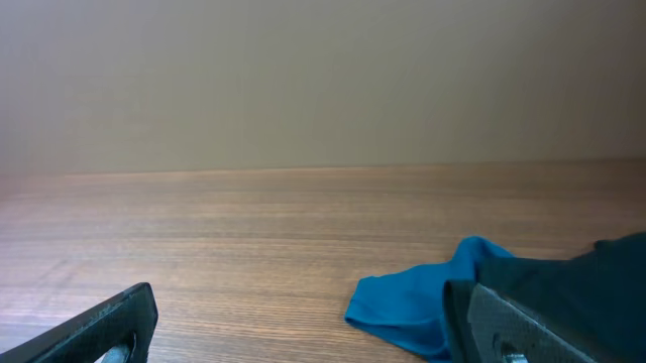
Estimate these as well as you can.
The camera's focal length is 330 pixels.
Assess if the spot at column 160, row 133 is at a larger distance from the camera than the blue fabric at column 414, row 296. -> yes
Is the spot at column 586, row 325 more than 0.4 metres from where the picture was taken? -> no
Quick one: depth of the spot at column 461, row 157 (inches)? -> 23.6 inches
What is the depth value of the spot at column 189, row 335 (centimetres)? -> 31.0 centimetres
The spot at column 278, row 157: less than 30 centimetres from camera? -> no
